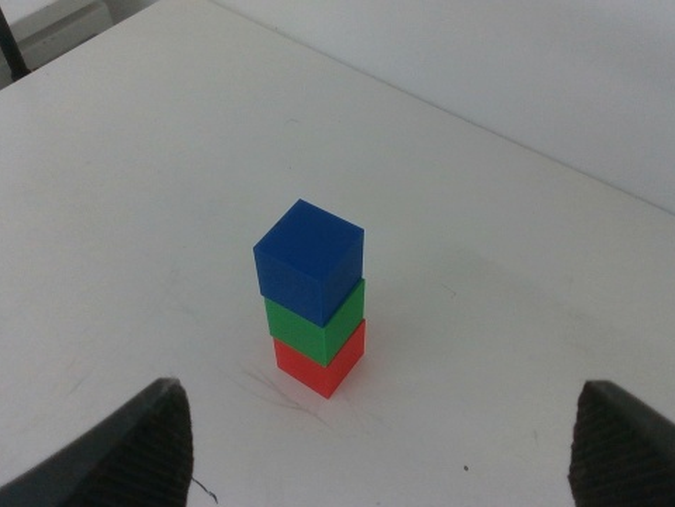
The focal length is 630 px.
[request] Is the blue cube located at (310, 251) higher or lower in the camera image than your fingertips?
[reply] The blue cube located at (310, 251) is higher in the camera image.
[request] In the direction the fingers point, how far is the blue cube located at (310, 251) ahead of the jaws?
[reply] 26.4 centimetres ahead.
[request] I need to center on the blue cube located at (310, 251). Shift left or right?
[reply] It's left for the blue cube located at (310, 251).
